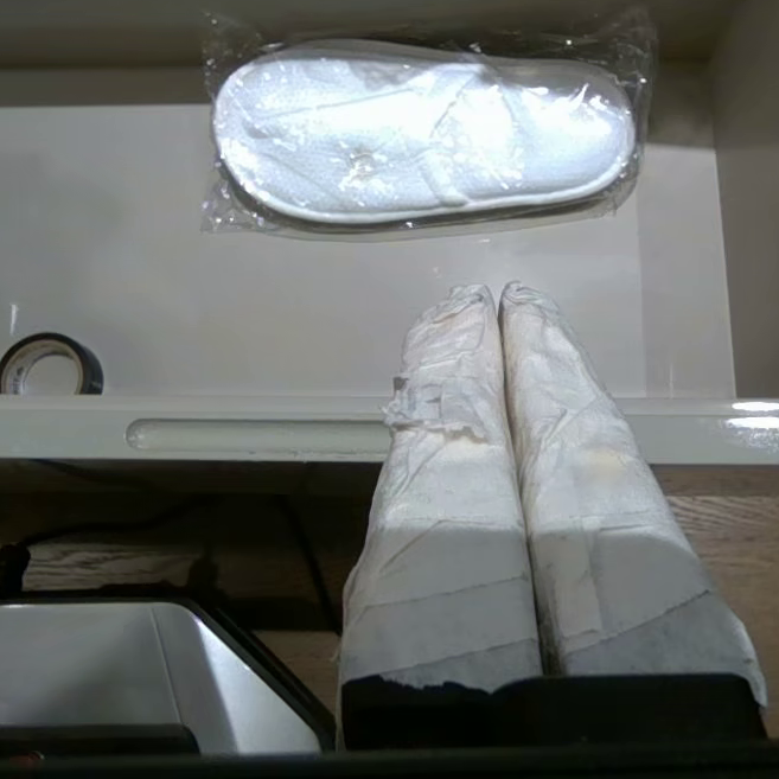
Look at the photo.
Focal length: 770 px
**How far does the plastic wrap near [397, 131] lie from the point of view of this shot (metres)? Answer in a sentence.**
The range from the camera to the plastic wrap near [397, 131] is 0.498 metres.

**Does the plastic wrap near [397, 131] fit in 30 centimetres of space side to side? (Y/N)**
Y

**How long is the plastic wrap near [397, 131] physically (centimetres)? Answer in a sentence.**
The true length of the plastic wrap near [397, 131], not its pixel size, is 28.5 centimetres.

